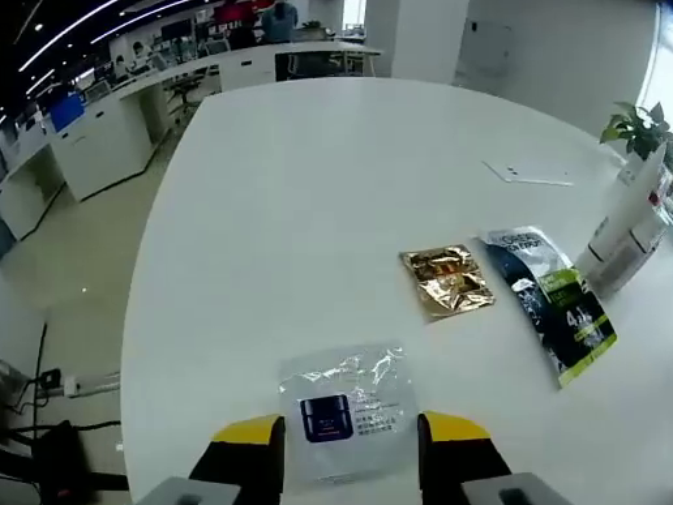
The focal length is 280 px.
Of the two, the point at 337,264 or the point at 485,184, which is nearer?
the point at 337,264

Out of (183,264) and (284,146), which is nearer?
(183,264)

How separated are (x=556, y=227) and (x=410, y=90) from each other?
524 mm

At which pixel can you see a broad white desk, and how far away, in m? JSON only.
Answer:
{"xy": [308, 222], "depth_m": 0.234}

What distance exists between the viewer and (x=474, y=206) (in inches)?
10.40

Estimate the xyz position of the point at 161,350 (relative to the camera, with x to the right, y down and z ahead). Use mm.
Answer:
(-119, 61, 149)

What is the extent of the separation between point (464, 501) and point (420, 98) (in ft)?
2.27

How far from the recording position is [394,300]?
0.18 m

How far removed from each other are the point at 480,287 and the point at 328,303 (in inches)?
4.66

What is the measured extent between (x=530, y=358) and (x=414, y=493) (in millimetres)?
125

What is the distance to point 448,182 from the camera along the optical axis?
29.3 cm

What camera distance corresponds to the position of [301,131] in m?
0.37

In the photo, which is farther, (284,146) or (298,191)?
(284,146)

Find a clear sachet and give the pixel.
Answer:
(347, 411)

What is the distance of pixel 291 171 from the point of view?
0.954 ft

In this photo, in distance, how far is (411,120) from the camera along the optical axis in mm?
430

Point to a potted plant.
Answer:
(637,131)

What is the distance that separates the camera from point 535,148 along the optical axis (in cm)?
45.0

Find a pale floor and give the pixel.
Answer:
(80, 261)

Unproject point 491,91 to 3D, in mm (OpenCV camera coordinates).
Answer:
(1649, -1851, 2322)

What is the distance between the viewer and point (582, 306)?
6.89 inches
